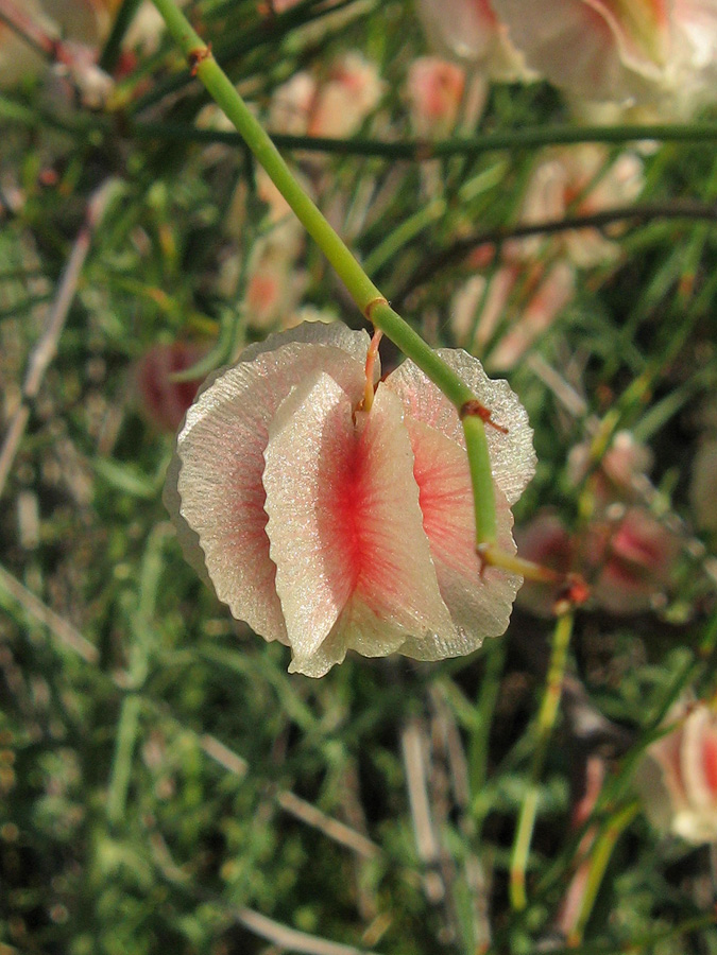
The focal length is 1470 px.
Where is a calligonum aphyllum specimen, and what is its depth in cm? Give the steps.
Location: (346, 501)
Opposite edges: (197, 402), (509, 609)
Apparent span = sqrt((509 - 197)^2 + (609 - 402)^2) = 374 px
Physical span: about 1.5 cm
Distance = focal length * physical span / apparent span = 1470 * 1.5 / 374 = 5.9 cm
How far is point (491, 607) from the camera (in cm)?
5.9
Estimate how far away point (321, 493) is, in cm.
5.9
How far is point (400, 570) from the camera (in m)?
0.058
